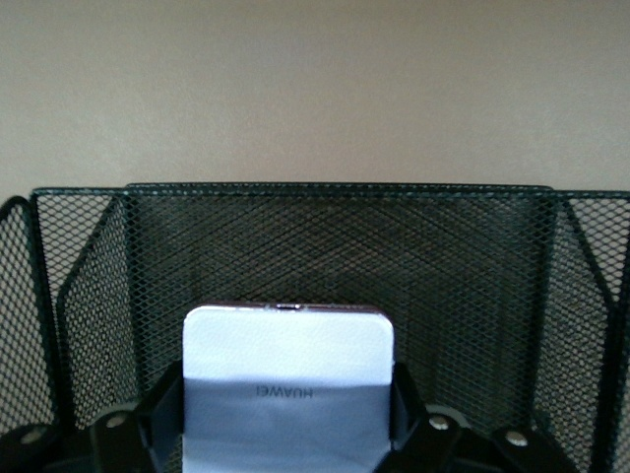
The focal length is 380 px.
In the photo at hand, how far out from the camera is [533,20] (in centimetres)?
19.6

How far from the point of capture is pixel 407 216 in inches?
8.44

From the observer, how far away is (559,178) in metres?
0.208

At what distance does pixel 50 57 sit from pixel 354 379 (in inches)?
9.32

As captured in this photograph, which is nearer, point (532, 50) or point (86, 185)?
point (532, 50)

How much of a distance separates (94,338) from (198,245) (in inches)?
2.79

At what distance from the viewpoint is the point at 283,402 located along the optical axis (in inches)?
5.36

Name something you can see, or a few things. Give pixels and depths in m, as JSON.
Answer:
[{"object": "phone", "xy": [288, 379], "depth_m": 0.136}]

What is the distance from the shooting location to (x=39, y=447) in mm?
97

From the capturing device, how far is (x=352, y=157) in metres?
0.212

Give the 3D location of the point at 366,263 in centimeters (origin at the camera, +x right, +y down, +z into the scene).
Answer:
(2.8, 1.5, 22.1)

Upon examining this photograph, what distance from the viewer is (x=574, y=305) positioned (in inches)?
7.57

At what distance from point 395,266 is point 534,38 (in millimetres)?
141

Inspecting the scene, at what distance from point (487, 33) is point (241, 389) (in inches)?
8.22

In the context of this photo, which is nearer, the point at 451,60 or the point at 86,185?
the point at 451,60

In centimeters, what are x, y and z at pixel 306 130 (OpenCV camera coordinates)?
(-0.6, -6.0, 21.1)

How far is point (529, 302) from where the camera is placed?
219 mm
